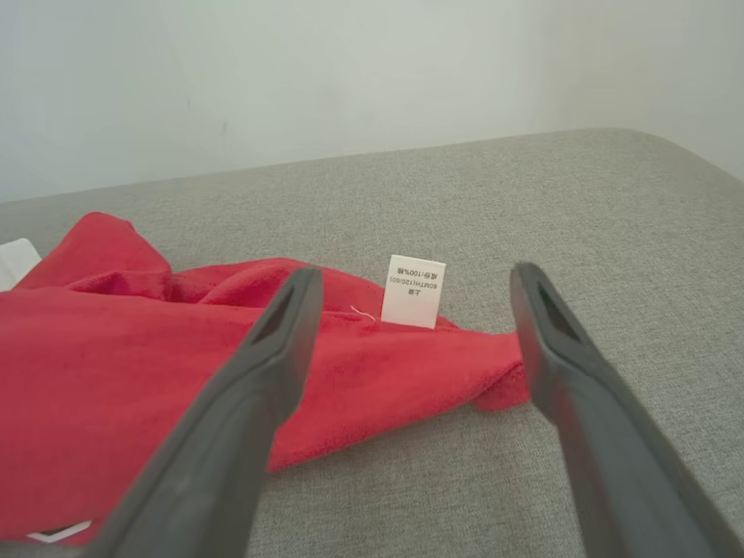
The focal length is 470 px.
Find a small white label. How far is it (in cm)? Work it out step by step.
Pixel: (417, 274)
Opposite edges: (407, 324), (418, 259)
Apparent size = √((418 − 407)² + (324 − 259)²) = 66 px
True size ≈ 3.1 cm
Depth = focal length × true size / apparent size = 470 × 3.1 / 66 = 22.1 cm
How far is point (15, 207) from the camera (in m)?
0.396
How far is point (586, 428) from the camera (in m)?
0.071
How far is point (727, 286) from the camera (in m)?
0.269
